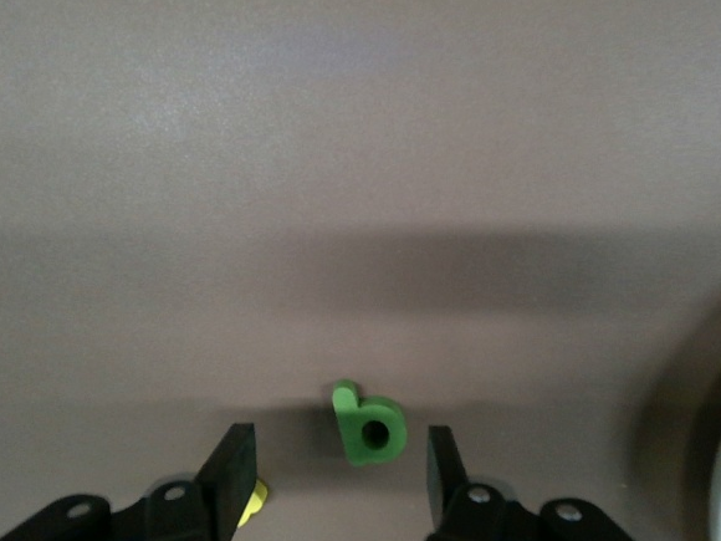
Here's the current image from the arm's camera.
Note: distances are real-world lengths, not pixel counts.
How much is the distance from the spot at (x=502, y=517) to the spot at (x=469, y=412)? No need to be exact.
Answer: roughly 78 mm
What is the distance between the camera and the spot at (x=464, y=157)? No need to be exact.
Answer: roughly 167 mm
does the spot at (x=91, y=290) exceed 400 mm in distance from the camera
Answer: no
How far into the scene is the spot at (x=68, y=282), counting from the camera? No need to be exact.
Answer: roughly 182 mm
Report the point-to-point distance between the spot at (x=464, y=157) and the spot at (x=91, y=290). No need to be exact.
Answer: roughly 145 mm
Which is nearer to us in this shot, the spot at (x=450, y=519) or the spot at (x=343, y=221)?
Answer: the spot at (x=450, y=519)
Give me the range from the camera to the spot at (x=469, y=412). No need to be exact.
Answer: roughly 183 mm
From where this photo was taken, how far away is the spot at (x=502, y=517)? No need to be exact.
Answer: roughly 105 mm
